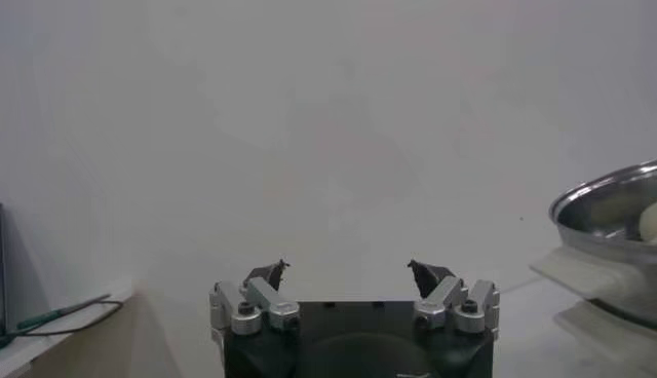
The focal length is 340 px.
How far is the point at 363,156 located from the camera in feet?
2.054

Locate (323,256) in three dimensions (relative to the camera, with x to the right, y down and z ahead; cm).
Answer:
(-1.2, 12.5, 64.6)

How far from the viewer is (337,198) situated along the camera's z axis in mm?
633

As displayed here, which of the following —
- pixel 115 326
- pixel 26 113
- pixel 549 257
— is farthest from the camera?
pixel 115 326

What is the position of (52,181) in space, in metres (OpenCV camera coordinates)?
(-0.505, -0.017, 0.609)

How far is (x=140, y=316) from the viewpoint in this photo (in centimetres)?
64.7

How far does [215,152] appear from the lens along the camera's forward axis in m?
0.612

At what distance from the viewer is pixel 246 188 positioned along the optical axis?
623 mm

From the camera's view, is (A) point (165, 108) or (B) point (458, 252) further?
(B) point (458, 252)

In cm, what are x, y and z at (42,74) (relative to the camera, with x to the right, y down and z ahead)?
(-50.4, -20.3, 58.6)

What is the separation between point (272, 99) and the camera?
1.987 ft

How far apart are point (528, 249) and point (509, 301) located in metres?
0.110

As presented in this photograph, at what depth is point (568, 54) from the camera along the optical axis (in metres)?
0.623

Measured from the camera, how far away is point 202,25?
585mm

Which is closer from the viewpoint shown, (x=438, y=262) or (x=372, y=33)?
(x=372, y=33)

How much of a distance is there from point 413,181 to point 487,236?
0.185 meters

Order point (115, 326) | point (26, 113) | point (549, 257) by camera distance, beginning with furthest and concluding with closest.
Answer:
point (115, 326) → point (26, 113) → point (549, 257)

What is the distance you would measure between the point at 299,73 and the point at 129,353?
0.630 metres

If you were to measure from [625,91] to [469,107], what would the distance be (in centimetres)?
30.4

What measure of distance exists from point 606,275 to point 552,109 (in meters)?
0.476

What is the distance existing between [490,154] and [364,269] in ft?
1.061

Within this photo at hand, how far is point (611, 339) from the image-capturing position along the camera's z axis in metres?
0.276
